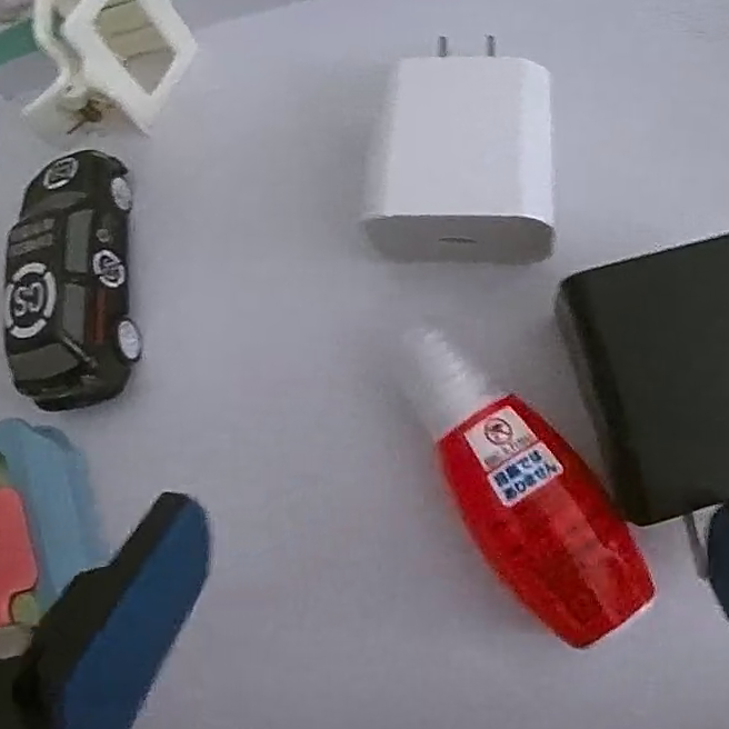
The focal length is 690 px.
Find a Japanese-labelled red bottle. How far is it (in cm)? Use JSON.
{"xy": [535, 507], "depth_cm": 13.0}
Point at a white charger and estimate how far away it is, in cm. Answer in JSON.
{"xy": [460, 181], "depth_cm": 14.3}
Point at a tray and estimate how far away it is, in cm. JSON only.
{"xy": [356, 702], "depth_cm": 14.0}
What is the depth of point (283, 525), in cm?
15.4
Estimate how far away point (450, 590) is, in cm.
14.6
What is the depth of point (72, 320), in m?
0.148
